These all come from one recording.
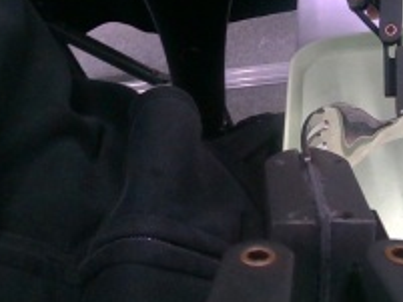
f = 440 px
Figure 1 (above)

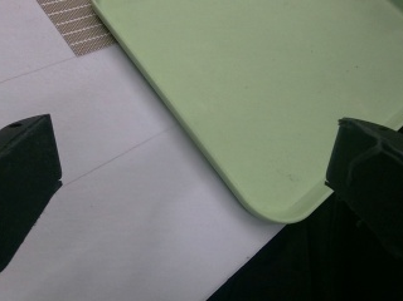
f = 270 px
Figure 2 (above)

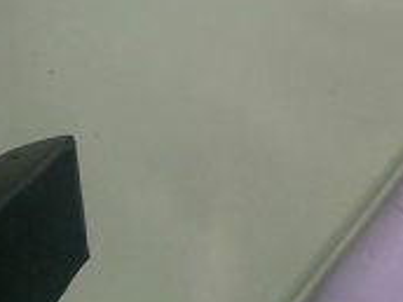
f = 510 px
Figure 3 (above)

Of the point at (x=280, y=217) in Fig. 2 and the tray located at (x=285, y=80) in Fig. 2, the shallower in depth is the point at (x=280, y=217) in Fig. 2.
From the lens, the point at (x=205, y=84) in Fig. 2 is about 9.2 inches away.
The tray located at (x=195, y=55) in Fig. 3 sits 9.2 inches from the camera.
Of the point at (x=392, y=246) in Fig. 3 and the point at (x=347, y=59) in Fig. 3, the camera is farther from the point at (x=347, y=59) in Fig. 3.
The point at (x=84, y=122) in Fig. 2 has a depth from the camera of 7.4 inches.
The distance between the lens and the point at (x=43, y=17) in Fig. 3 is 10.7 inches.
